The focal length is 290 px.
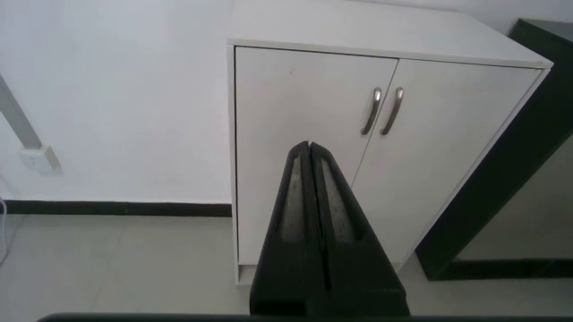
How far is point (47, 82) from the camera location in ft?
2.18

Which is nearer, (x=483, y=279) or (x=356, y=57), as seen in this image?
(x=356, y=57)

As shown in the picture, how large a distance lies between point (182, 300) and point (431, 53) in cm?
83.4

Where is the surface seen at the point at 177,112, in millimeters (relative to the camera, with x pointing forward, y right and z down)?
(734, -274, -129)

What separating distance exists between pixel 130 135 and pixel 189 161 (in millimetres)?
166

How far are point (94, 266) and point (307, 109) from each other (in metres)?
0.82

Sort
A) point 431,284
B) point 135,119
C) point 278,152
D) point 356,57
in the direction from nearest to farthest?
point 356,57, point 278,152, point 135,119, point 431,284

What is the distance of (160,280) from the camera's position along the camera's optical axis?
2.771ft

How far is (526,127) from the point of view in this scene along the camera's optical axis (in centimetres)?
61.2

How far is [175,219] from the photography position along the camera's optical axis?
984 millimetres

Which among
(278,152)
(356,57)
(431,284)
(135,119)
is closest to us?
(356,57)

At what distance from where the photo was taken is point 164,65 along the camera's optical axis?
654 mm

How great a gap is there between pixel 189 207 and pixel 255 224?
0.42 metres

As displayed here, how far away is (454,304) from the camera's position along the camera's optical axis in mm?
899

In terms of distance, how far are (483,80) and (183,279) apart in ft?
2.83

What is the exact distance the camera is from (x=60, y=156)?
80.7 centimetres

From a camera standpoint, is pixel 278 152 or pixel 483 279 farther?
pixel 483 279

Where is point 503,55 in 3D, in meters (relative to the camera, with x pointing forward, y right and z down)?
(0.436, 0.323, -0.161)

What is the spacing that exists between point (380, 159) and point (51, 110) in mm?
775

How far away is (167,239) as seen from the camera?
0.93 metres

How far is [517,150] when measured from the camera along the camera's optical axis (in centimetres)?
63.1

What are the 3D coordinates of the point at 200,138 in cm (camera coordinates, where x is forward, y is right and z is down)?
(79.1, -23.4, -6.9)

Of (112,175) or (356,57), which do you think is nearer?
(356,57)
